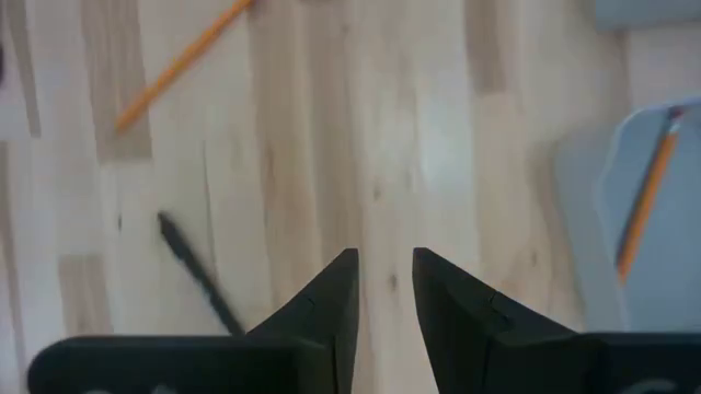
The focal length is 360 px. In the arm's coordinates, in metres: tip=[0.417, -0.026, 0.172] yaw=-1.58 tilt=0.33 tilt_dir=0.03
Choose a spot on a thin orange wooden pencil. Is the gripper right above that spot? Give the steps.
Thin orange wooden pencil: pixel (200, 45)
Spot straight below the gripper: (368, 214)
Error right in the picture ~ -0.135 m
Error up in the picture ~ 0.136 m
Picture right, in the arm's axes = (cos(yaw), sin(yaw)) = (cos(-1.58), sin(-1.58)) = (-0.009, -1.000)
Picture up, in the arm's axes = (-sin(yaw), cos(yaw)) = (1.000, -0.009)
Move = error right * picture right + error up * picture up = -0.135 * (-0.009, -1.000) + 0.136 * (1.000, -0.009) = (0.137, 0.134) m
New position = tip + move = (0.417, -0.026) + (0.137, 0.134) = (0.554, 0.108) m
Distance to move = sqrt(0.137**2 + 0.134**2) = 0.192 m
Lined up (within 0.02 m)? 0.192 >= 0.02, so no
